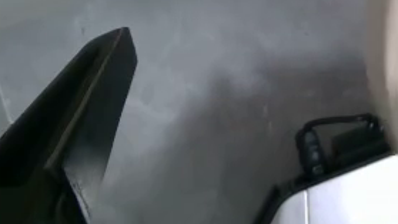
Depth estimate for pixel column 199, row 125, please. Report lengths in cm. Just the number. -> 71.8
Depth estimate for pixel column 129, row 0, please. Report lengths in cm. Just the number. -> 70.8
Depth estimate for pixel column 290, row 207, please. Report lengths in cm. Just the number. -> 46.6
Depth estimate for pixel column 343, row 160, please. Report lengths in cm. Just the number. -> 47.7
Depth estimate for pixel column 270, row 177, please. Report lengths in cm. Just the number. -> 70.7
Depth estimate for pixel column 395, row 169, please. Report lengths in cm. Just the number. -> 44.7
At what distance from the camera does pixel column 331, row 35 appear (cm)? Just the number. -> 68.7
